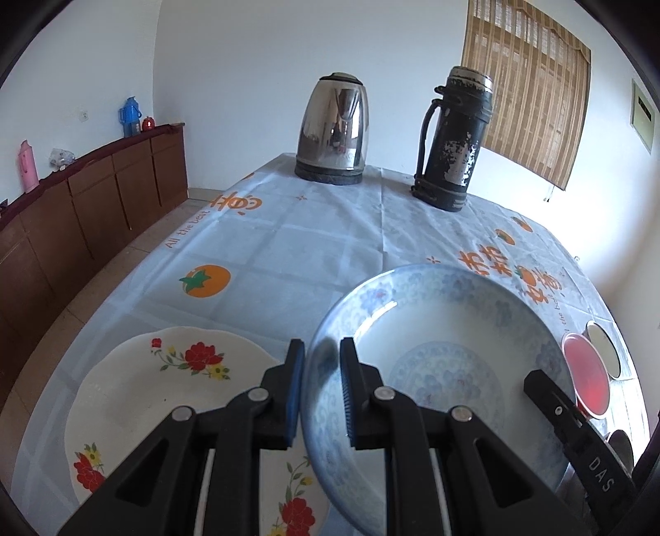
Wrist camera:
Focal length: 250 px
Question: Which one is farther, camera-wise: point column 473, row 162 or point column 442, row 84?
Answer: point column 442, row 84

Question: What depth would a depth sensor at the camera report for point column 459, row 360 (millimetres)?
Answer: 141

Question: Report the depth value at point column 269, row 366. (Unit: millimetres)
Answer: 152

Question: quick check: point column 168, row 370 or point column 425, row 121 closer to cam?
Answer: point column 168, row 370

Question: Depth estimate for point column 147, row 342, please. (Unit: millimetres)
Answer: 147

